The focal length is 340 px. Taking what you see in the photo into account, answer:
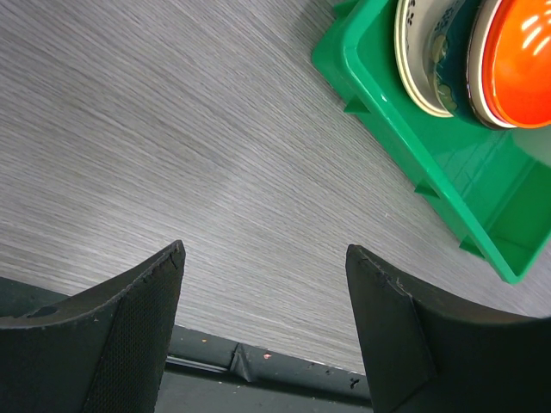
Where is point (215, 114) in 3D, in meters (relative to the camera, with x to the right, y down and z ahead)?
(-0.043, -0.066, 0.238)

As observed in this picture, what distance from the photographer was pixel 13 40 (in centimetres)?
17.8

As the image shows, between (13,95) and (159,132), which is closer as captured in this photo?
(13,95)

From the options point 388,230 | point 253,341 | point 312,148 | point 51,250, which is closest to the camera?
point 51,250

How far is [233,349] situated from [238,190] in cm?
16.7

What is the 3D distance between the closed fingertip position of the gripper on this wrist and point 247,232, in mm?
130

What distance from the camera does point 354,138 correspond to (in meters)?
0.299

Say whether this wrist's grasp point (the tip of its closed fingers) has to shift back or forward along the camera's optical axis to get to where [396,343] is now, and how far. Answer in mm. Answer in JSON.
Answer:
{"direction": "back", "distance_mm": 56}

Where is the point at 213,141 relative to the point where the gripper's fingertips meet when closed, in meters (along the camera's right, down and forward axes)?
(-0.041, -0.066, 0.093)

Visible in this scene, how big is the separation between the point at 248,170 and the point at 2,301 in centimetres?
18.4

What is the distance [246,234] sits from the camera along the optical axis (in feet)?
0.913

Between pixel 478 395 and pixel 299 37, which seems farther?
pixel 299 37

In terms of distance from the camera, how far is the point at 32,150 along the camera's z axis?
0.641ft

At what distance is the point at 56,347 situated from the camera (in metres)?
0.059

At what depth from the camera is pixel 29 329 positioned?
5.3 cm

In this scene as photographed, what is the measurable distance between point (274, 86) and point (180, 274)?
16.5 cm

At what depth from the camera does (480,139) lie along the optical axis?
1.238ft

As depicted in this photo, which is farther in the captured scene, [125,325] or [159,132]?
[159,132]

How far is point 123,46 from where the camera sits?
0.201 m

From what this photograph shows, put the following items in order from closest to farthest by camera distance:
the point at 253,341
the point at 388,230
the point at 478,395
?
the point at 478,395 → the point at 253,341 → the point at 388,230

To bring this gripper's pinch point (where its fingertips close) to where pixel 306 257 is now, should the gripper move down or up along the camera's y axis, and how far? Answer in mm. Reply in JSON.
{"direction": "down", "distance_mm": 28}

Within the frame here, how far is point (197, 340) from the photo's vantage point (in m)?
0.307

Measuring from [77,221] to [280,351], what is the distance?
0.731 feet

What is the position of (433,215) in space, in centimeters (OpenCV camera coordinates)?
(17.8, 0.8, 38.1)

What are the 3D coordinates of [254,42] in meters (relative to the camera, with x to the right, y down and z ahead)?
(-0.015, -0.116, 0.235)

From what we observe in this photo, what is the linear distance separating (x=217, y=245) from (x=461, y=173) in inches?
11.32

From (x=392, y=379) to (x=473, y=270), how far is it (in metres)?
0.428
